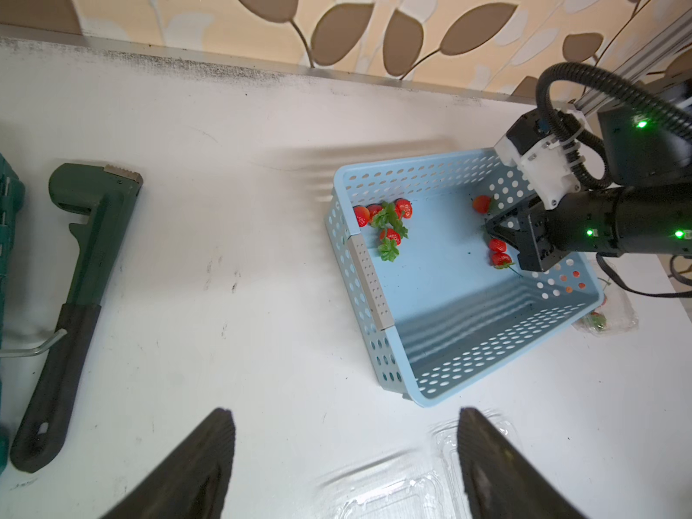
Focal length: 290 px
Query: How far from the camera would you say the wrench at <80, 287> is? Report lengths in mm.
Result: About 231 mm from the camera.
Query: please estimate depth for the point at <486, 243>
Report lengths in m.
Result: The depth is 0.416 m.
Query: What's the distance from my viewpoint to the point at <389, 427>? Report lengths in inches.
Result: Approximately 11.5 in.
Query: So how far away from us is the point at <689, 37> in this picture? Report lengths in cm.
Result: Around 53.3 cm.
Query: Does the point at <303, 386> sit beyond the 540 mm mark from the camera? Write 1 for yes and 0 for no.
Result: 0
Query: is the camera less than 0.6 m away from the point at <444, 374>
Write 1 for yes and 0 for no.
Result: 1
